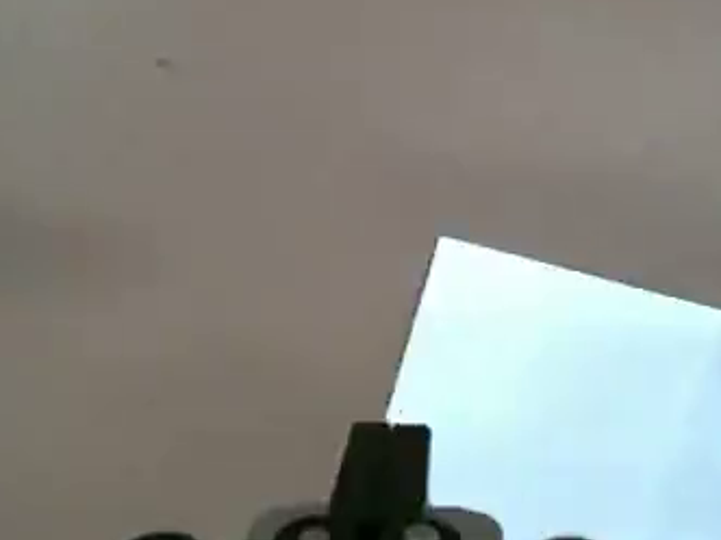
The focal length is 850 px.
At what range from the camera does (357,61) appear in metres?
0.347

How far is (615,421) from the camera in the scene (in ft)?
1.269

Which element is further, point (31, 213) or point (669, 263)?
point (669, 263)

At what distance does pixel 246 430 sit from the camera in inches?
14.73

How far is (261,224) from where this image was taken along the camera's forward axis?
0.357 m

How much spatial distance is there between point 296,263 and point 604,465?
6.73 inches

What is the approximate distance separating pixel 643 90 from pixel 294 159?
157 millimetres

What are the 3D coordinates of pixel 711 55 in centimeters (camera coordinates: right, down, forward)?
(15.8, -9.6, 36.0)

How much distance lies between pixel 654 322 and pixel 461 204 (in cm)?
10.6

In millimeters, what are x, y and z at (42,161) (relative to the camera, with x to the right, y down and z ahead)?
(-126, -44, 343)

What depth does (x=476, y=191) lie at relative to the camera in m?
0.363

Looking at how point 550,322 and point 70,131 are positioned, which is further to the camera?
point 550,322

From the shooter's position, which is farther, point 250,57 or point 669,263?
point 669,263

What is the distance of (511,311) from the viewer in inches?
14.68

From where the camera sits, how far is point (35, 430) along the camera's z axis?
365 mm

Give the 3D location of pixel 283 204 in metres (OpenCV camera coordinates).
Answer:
(-0.032, -0.028, 0.356)

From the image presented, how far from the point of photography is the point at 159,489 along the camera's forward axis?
376 millimetres

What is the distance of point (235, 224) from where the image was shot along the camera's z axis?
35.6cm

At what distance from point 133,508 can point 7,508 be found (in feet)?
0.164

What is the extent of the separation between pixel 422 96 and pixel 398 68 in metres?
0.016

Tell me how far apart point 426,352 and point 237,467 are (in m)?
0.095
